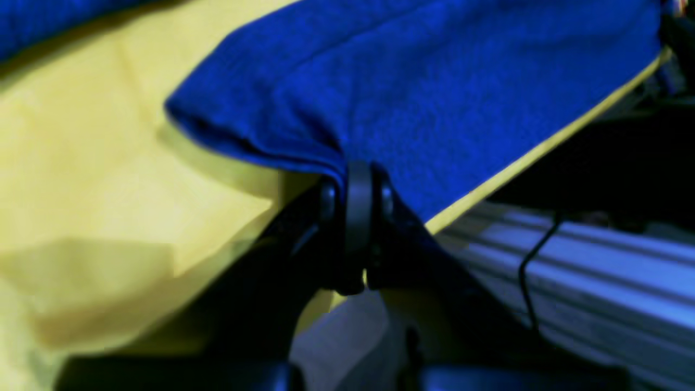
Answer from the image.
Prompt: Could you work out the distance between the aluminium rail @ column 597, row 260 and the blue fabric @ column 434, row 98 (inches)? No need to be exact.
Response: 6 in

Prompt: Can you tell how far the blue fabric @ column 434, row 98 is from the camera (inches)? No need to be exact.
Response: 6 in

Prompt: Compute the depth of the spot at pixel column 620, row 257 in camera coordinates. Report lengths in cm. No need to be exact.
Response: 19 cm

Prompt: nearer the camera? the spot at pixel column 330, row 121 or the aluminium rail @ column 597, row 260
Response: the spot at pixel column 330, row 121

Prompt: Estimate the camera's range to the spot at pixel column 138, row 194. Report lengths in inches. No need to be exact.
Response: 3 in

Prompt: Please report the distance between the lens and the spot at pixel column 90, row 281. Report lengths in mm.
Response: 85 mm

